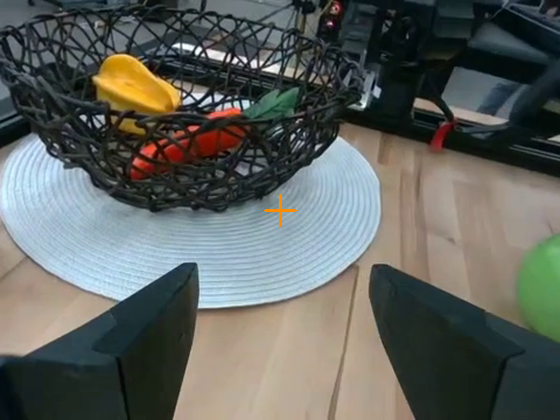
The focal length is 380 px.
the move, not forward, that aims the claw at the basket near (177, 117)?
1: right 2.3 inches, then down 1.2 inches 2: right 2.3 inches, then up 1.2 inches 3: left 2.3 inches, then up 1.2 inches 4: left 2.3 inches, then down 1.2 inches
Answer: 3: left 2.3 inches, then up 1.2 inches
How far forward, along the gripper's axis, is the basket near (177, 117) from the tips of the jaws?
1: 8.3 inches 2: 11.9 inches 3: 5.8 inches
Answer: 3: 5.8 inches
